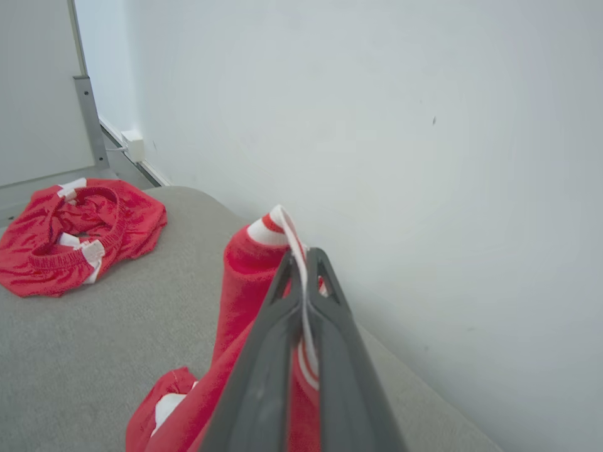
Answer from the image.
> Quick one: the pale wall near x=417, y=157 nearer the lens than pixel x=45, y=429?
no
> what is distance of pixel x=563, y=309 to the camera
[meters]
0.328 m
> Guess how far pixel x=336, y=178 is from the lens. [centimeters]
52.6 cm
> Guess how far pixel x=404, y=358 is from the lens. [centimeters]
52.2 cm
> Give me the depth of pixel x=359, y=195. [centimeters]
50.1 cm
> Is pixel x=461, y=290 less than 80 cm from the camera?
yes
